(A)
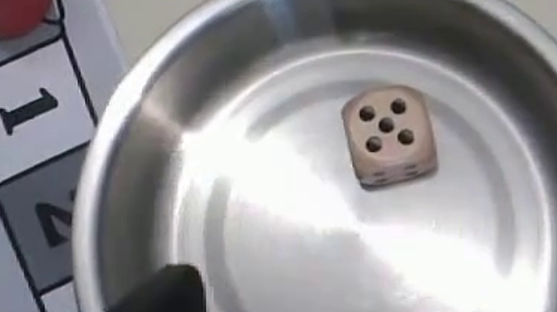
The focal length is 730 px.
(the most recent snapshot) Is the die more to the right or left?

right

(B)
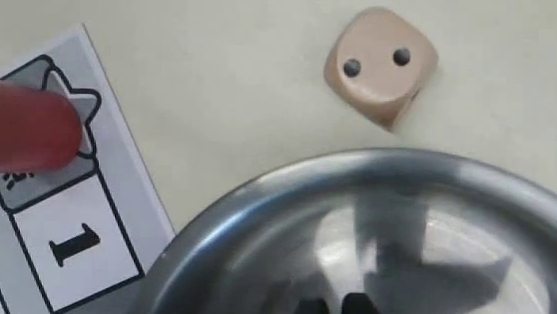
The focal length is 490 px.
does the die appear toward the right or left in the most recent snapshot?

right

